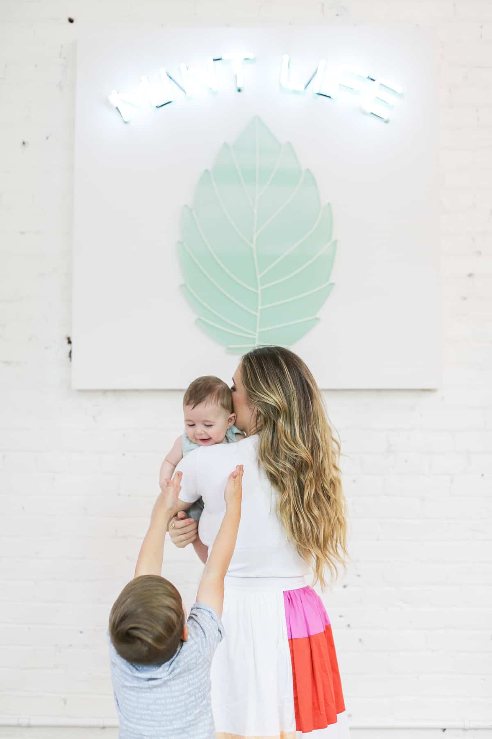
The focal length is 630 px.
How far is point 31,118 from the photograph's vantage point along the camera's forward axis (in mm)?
2469

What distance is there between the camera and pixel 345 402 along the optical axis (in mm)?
2369

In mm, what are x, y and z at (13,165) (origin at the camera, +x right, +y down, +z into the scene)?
(-914, -801, 2469)

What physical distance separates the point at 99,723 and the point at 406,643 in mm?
1163

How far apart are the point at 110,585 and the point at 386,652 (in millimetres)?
1053

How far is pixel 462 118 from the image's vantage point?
7.99 feet

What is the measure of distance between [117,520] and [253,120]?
63.0 inches

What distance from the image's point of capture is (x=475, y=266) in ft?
7.93

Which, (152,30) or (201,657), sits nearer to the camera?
(201,657)

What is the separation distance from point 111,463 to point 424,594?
127 cm

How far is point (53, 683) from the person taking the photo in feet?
7.67

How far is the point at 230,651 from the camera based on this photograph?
1.42 metres

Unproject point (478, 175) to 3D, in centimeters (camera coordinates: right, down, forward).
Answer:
(90, -75, 243)

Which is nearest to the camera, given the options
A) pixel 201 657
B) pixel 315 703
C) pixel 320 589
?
pixel 201 657

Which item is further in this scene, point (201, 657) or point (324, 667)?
point (324, 667)

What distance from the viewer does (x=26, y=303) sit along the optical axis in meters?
2.46

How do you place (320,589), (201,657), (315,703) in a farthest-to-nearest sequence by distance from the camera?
(320,589), (315,703), (201,657)

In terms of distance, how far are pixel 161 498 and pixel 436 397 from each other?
140 centimetres

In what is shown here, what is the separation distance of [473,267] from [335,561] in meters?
1.23

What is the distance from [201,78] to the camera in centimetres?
239

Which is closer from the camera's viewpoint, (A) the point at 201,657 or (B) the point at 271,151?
(A) the point at 201,657

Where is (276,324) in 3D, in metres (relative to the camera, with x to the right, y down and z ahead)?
(0.11, -0.17, 2.34)

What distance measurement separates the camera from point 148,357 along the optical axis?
2.36m
